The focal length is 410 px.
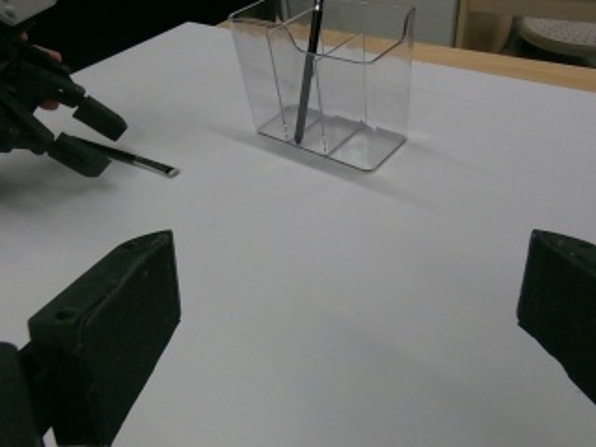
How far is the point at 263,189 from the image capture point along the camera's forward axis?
1.023 ft

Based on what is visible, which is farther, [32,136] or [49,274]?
[32,136]

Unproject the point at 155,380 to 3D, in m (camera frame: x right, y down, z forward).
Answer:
(-0.073, 0.081, 0.209)

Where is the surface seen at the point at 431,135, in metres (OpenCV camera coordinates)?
(0.111, -0.074, 0.333)

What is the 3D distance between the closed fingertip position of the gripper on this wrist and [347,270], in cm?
13.4

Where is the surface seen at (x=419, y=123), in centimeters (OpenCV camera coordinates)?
(10.6, -8.6, 34.7)

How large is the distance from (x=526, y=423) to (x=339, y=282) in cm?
11.3

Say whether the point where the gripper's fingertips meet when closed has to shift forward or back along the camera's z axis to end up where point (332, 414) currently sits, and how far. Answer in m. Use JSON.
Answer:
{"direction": "forward", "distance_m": 0.073}

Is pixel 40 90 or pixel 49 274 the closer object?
pixel 49 274

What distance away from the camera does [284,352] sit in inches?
8.28

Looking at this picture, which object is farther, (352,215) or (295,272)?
(352,215)

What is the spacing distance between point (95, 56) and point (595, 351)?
1.578 m

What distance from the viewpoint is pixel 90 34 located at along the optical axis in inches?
51.67

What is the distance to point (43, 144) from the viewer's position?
0.304 m

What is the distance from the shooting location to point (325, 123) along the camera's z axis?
0.303m

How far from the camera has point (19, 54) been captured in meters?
0.314

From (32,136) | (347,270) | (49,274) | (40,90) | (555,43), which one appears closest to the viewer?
(347,270)

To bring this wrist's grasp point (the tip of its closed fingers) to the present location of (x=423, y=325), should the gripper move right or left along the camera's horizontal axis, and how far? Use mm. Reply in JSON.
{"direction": "right", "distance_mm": 53}

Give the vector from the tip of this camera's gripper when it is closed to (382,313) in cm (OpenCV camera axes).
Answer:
(3.3, 4.3, 10.7)

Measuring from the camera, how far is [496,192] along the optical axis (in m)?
0.274

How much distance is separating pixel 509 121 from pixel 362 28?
0.146 m

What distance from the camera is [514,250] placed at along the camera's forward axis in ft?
0.776

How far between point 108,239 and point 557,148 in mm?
341

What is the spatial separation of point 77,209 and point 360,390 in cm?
26.1

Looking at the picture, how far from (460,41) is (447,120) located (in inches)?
50.05

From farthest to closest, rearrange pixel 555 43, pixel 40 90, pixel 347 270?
pixel 555 43
pixel 40 90
pixel 347 270

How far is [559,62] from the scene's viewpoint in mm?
1658
